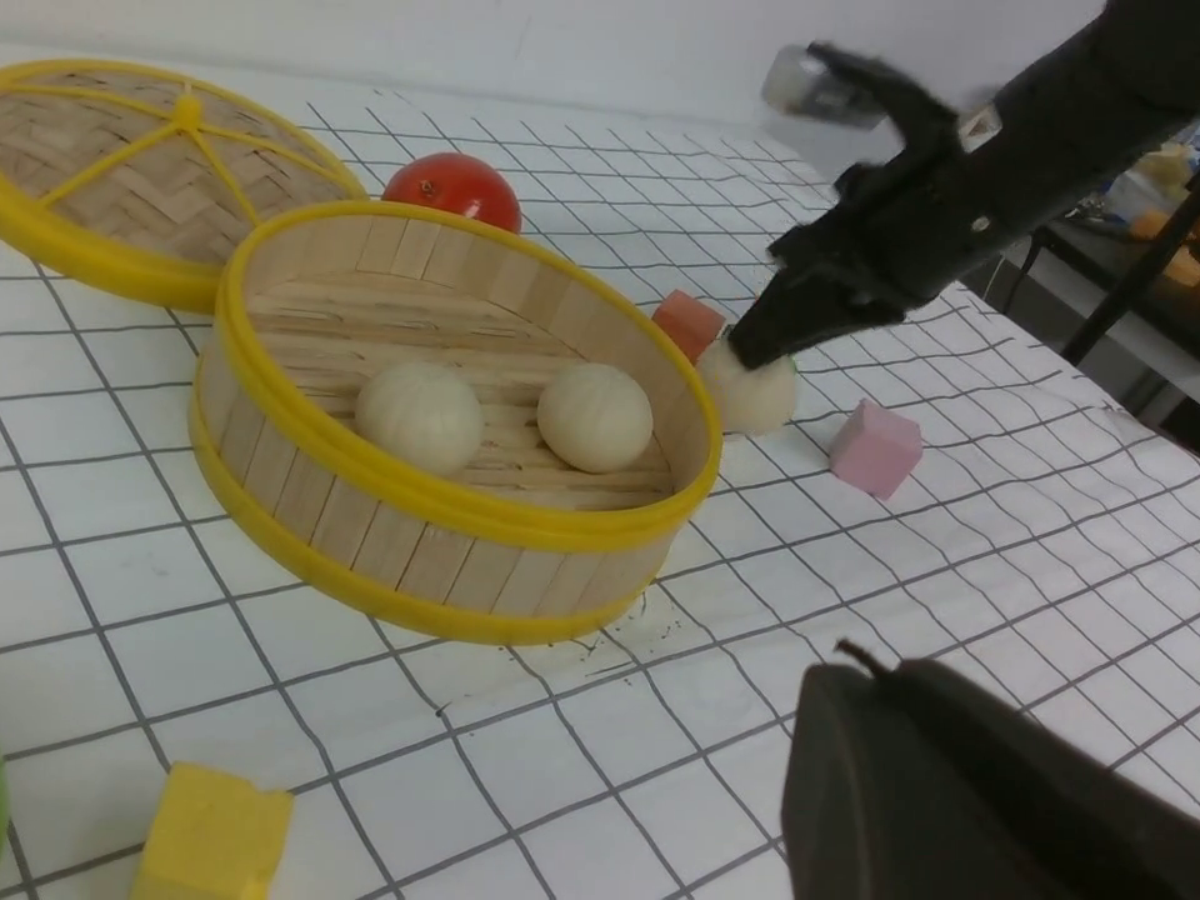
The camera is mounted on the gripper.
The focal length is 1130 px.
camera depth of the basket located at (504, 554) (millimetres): 406
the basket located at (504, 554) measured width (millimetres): 192
